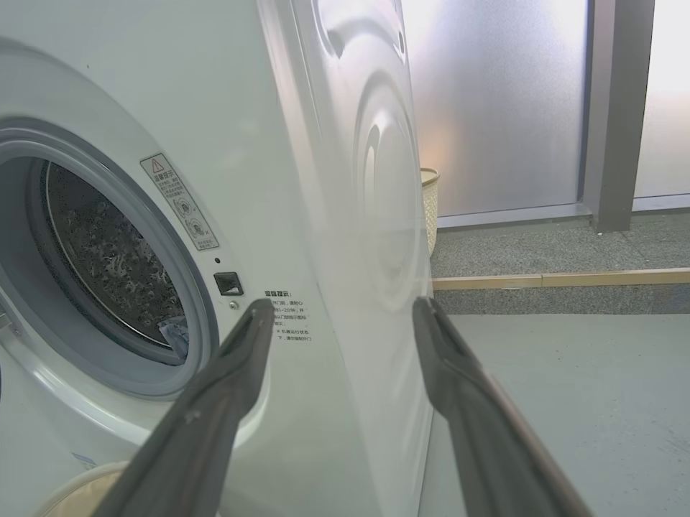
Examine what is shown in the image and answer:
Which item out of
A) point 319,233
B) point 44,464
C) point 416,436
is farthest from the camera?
point 44,464

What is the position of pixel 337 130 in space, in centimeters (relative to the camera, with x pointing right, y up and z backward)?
(-0.7, 10.2, -28.0)

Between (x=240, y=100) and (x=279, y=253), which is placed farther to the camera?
(x=279, y=253)

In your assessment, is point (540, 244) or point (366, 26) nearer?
point (366, 26)

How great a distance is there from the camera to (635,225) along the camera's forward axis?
1.01 metres

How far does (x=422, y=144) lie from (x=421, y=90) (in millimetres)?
161

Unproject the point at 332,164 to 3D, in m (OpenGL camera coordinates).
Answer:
(-0.010, 0.073, -0.274)

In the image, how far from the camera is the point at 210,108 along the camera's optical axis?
0.22m

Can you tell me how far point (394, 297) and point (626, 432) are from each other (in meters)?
0.55

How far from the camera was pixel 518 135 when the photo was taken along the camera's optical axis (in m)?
1.04

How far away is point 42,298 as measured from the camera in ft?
1.54

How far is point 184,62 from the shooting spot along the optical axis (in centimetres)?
21.5

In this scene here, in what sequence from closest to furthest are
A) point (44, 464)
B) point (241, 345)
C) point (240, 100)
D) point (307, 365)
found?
point (241, 345)
point (240, 100)
point (307, 365)
point (44, 464)

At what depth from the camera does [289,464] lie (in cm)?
38.4

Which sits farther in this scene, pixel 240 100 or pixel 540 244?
pixel 540 244

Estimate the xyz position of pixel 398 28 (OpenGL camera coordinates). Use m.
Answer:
(0.067, 0.293, -0.444)

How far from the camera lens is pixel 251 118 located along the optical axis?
219 millimetres

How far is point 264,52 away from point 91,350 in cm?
49.0

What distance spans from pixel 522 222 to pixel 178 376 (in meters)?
1.07

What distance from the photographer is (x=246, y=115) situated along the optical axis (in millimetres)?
220

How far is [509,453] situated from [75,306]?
61.8 cm

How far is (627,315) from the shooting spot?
34.31 inches

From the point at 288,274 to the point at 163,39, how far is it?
0.17m
